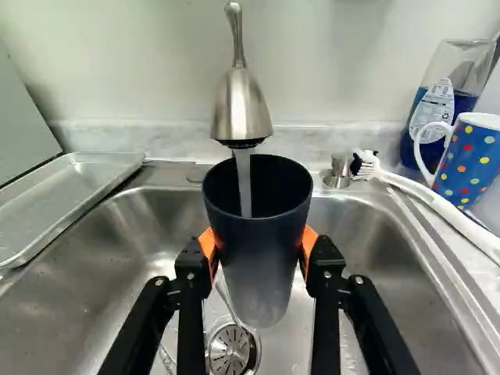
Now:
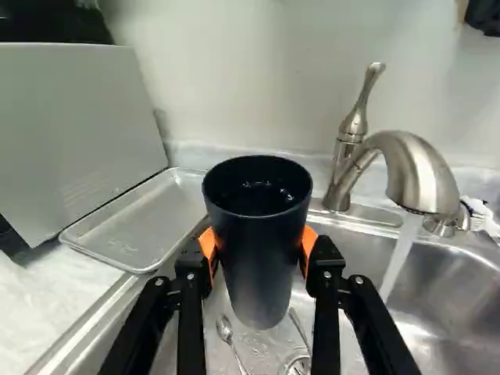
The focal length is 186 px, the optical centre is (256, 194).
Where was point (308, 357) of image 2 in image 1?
[236, 326]
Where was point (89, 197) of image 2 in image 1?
out of view
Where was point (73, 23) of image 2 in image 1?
out of view
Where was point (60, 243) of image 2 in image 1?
out of view
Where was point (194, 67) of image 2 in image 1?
[64, 28]
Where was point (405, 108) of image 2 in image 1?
[297, 64]
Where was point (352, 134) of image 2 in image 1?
hidden
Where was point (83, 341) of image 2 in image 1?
out of view
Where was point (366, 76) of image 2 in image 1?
[230, 18]
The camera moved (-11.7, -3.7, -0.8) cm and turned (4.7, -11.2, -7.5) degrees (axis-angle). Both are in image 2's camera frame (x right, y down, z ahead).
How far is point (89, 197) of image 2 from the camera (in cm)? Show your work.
In image 1: out of view, so can't triangulate
Depth ≈ 37.9 cm
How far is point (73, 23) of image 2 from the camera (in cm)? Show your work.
In image 1: out of view, so can't triangulate
Depth ≈ 32.3 cm
